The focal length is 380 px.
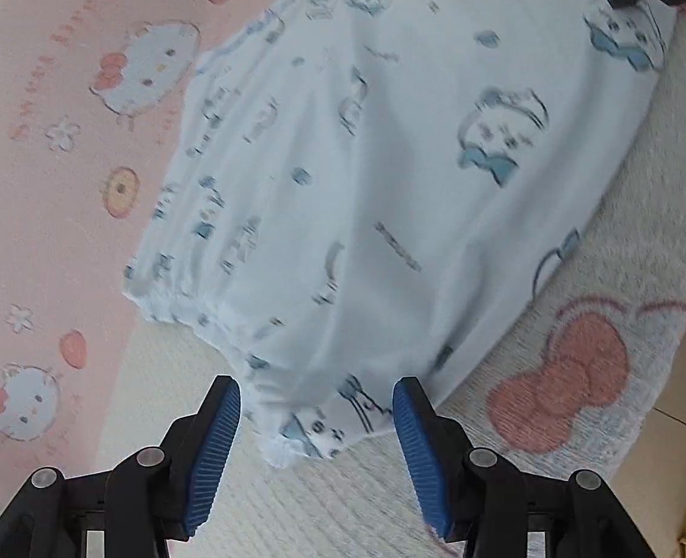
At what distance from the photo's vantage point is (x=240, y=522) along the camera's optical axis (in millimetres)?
176

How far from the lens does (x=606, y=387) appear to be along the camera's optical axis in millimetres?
88

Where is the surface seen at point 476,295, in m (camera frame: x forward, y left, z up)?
(0.124, -0.046, -0.006)

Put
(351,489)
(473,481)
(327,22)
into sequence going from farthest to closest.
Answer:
(327,22)
(351,489)
(473,481)

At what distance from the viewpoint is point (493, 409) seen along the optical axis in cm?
11.2

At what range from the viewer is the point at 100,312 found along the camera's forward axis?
44.5 cm

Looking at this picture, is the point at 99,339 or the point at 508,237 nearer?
the point at 508,237

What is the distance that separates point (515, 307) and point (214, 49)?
417 millimetres

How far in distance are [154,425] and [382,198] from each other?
267mm

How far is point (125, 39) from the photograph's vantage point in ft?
1.333

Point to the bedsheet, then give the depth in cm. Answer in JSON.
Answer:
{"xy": [337, 541], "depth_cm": 13.4}

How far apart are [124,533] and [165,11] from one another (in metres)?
0.630

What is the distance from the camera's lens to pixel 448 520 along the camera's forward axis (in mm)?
65

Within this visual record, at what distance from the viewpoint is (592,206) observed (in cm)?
10.4

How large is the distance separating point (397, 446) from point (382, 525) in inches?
1.35

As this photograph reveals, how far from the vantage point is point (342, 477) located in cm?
14.3

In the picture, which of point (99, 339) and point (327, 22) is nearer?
point (327, 22)

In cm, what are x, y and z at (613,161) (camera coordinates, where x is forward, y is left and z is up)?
(10.0, -9.3, 4.0)
